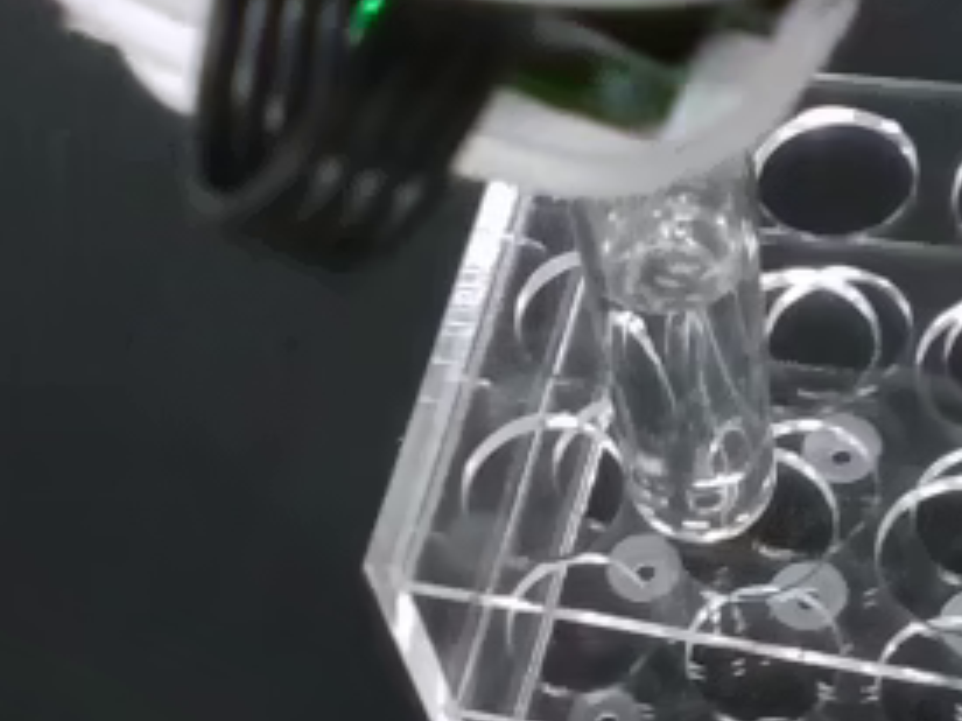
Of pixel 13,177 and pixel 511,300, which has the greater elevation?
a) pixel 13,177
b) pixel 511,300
b

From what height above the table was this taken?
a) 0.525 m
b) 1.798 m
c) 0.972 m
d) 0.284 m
d

